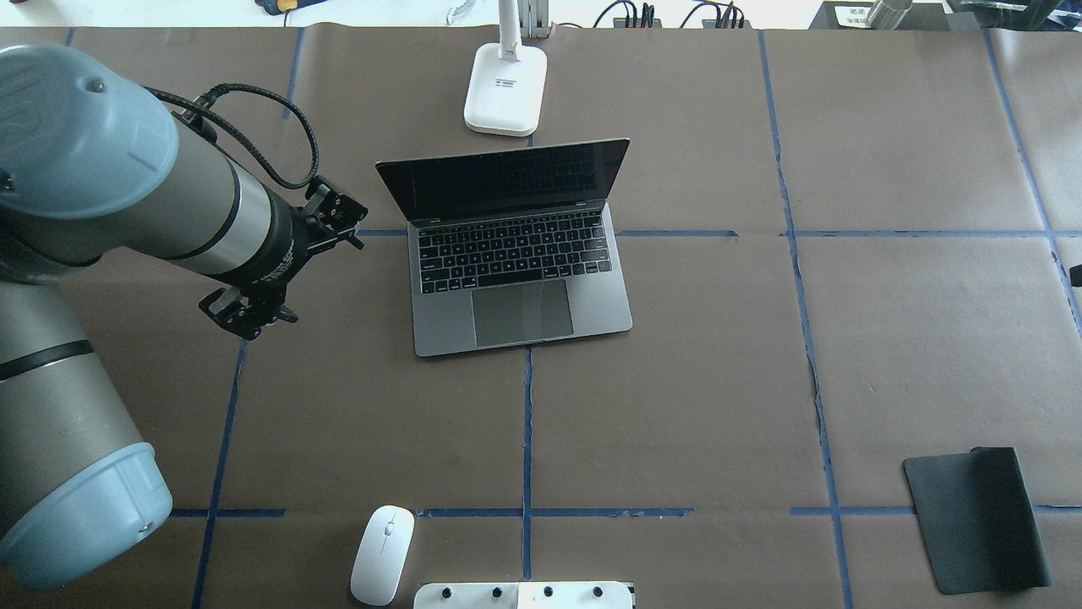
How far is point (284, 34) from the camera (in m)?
1.027
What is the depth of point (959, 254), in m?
0.893
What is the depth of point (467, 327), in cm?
83.0
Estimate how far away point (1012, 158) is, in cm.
95.0
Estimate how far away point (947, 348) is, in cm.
83.6
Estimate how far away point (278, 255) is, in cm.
41.1
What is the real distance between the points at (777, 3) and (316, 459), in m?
1.202
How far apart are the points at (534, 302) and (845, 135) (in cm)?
58.8
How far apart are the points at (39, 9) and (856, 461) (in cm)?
166.7
